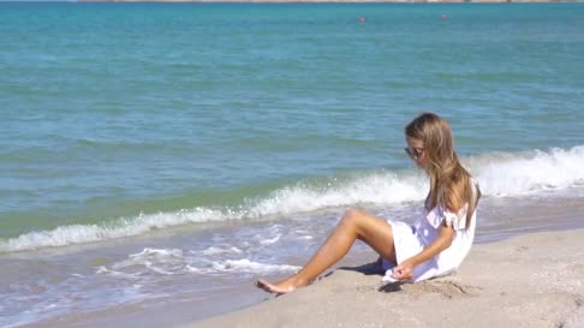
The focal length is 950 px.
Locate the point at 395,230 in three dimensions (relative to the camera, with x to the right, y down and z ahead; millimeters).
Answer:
(622, 395, 5721)

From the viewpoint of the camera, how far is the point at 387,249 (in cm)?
575

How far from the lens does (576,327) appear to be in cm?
482

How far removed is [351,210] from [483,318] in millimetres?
1165

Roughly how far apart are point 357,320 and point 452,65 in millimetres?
23979

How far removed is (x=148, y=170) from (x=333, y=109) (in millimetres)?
6318

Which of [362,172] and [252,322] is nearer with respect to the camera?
[252,322]

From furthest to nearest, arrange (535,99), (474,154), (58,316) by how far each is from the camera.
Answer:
(535,99) → (474,154) → (58,316)

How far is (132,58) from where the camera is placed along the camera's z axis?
97.1ft

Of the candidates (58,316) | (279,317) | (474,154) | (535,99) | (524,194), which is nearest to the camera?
(279,317)

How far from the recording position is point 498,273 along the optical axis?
20.0 ft

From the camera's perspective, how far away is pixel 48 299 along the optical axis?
707 cm

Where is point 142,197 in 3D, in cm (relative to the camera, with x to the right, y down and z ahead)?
(-168, 38, 1069)

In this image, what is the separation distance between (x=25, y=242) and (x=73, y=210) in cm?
119

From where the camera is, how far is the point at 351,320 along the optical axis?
4.95 meters

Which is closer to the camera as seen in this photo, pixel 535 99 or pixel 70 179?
pixel 70 179

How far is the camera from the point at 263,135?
14.7 m

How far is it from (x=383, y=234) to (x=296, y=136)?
8.92 meters

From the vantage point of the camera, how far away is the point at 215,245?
8.73m

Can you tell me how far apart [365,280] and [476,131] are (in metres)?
10.2

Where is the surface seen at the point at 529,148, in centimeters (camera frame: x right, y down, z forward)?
(350, -23, 1411)

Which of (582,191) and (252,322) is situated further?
(582,191)

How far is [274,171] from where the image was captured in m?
12.2
